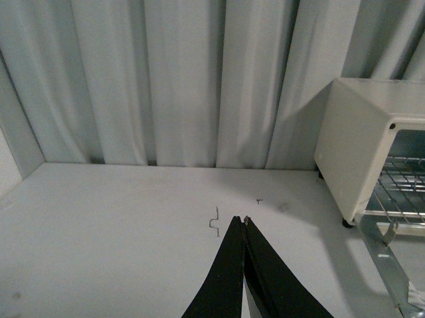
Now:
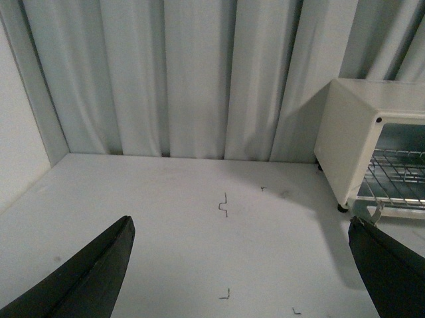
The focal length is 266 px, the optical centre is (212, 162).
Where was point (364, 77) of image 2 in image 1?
[369, 77]
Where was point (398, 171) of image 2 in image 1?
[408, 180]
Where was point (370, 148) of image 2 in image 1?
[381, 157]
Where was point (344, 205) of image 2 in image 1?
[350, 221]
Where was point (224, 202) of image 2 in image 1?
[216, 218]
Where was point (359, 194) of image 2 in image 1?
[367, 208]
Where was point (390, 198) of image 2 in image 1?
[402, 212]
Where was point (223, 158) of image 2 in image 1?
[215, 166]
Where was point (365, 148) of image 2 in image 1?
[375, 157]
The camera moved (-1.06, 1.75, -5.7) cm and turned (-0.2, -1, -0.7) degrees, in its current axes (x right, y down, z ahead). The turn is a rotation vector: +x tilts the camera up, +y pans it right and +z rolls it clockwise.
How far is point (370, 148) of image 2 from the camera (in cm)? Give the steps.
Match in image 1: (381, 157)
Lens distortion: small
With the camera's turn undone = (381, 157) rotated by (0.2, 1, 0.7) degrees = (388, 158)
Shift in x = 388 - 370 = 18 px
Pixels from centre = 388 - 212 = 176 px
Depth = (focal length * move right - pixels from centre * move ahead) / shift = (266 * (-1.06) - 176 * (-5.7)) / 18 = (-281.96 - (-1003.2)) / 18 = 721.24 / 18 = 40.1 cm
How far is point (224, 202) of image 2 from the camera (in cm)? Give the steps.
Match in image 1: (216, 218)
Lens distortion: small
With the camera's turn undone = (216, 218) rotated by (0.2, 1, 0.7) degrees = (220, 217)
Shift in y = 217 - 202 = 15 px
Pixels from centre = 217 - 162 = 55 px
Depth = (focal length * move down - pixels from centre * move ahead) / shift = (266 * 1.75 - 55 * (-5.7)) / 15 = (465.5 - (-313.5)) / 15 = 779 / 15 = 51.9 cm
